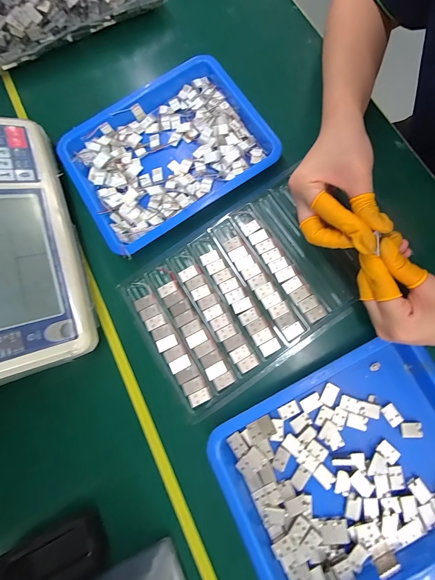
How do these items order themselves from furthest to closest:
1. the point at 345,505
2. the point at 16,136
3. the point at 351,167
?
1. the point at 16,136
2. the point at 345,505
3. the point at 351,167

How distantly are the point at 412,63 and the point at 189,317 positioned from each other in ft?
2.06

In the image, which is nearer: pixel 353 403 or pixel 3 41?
pixel 353 403

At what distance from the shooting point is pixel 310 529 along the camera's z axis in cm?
26.9

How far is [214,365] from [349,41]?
0.36 m

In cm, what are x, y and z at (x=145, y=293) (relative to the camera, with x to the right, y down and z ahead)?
(-7.3, -0.1, 32.0)

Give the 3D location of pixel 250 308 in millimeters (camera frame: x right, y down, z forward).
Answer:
(37, 16, 297)

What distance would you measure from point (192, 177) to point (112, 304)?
16.6 cm

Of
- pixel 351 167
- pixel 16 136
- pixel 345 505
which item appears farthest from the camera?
pixel 16 136

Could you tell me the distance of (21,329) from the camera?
282 millimetres

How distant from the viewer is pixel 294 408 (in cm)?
28.3

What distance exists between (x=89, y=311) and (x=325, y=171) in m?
0.26

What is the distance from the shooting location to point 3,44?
1.141 feet

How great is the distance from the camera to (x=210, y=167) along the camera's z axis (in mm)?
316

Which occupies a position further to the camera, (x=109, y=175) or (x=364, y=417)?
(x=109, y=175)

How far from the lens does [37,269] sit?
30.4 cm

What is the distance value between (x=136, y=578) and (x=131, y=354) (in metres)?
0.17

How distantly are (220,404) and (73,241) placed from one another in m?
0.23

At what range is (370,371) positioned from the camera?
0.901ft

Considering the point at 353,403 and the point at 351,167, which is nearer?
the point at 351,167

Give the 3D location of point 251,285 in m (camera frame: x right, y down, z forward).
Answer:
(0.039, -0.008, 0.299)

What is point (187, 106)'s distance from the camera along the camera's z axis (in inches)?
12.99

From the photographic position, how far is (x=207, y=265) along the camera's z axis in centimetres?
31.0
